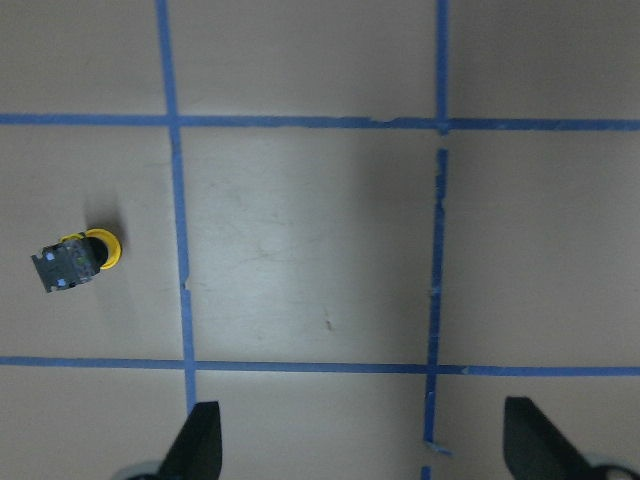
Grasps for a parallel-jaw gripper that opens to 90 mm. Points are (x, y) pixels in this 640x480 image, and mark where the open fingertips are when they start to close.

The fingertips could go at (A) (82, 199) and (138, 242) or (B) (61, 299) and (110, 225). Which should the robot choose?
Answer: B

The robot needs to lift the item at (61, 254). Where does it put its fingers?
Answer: [[62, 219], [103, 293]]

